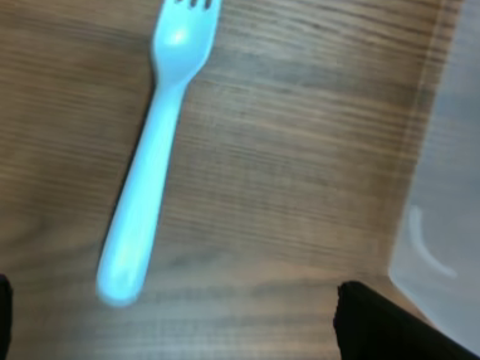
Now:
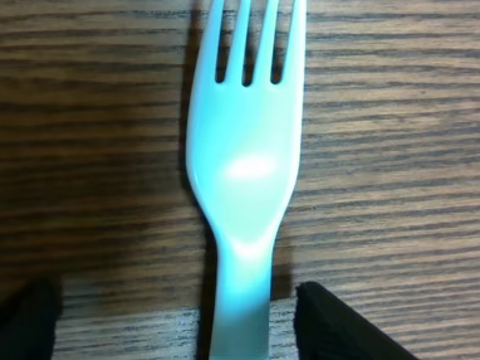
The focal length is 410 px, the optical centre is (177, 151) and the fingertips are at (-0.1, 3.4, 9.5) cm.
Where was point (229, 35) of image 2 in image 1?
out of view
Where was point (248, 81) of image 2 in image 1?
[191, 6]
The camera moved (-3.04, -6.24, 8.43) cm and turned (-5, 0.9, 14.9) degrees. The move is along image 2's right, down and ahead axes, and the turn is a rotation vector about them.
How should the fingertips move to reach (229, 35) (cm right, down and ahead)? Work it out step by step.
Same point in image 1: out of view, so can't triangulate
Estimated depth ≈ 8.9 cm
Right of the camera = (x − centre x) × depth ÷ focal length = (229 − 177) × 8.9 ÷ 410 = 1.1 cm
Down from the camera = (y − centre y) × depth ÷ focal length = (35 − 151) × 8.9 ÷ 410 = -2.5 cm
Offset = (right, down, depth) − fingertips = (1.1, -2.5, 8.9) − (-0.1, 3.4, 9.5) = (1.2, -5.9, -0.6) cm
If I closed now, would that point be between the fingertips? no
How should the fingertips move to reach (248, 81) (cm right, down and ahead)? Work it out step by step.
Same point in image 1: (191, 6)
Lens distortion: small
Corrected for the turn = (191, 6) rotated by (5, -0.9, -14.9) degrees = (141, -33)
Disparity in y = -33 − 81 = -114 px
Pixels from centre = -33 − 151 = -184 px
Depth = (focal length × move down − pixels from centre × move ahead) ÷ disparity = (410 × (-6.24) − (-184) × 8.43) ÷ (-114) = (-2558.4 − (-1551.12)) ÷ (-114) = -1007.28 ÷ (-114) = 8.8 cm
Right of the camera = (x − centre x) × depth ÷ focal length = (248 − 177) × 8.8 ÷ 410 = 1.5 cm
Down from the camera = (y − centre y) × depth ÷ focal length = (81 − 151) × 8.8 ÷ 410 = -1.5 cm
Offset = (right, down, depth) − fingertips = (1.5, -1.5, 8.8) − (-0.1, 3.4, 9.5) = (1.6, -4.9, -0.7) cm
If I closed now, would that point be between the fingertips? no
